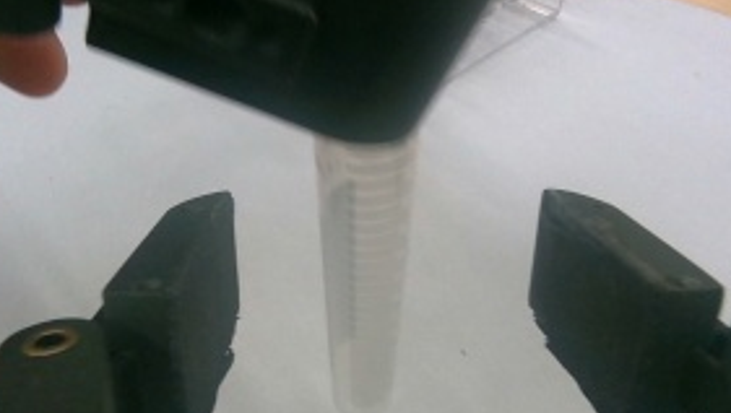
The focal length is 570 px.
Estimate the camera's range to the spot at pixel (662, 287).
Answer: about 7.4 cm
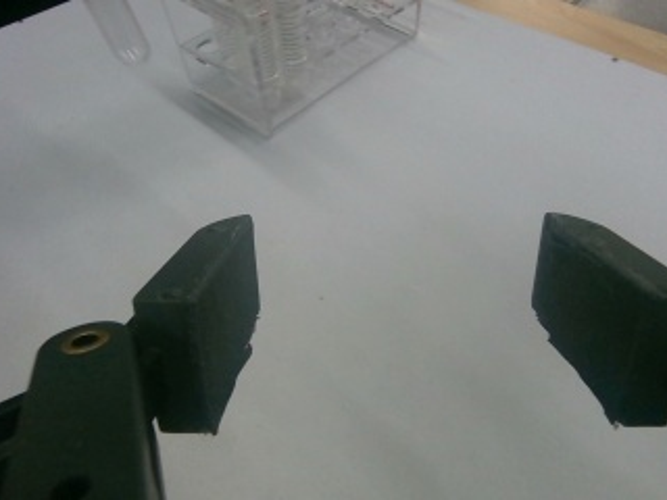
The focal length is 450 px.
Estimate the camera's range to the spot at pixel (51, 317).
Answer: about 22.1 cm
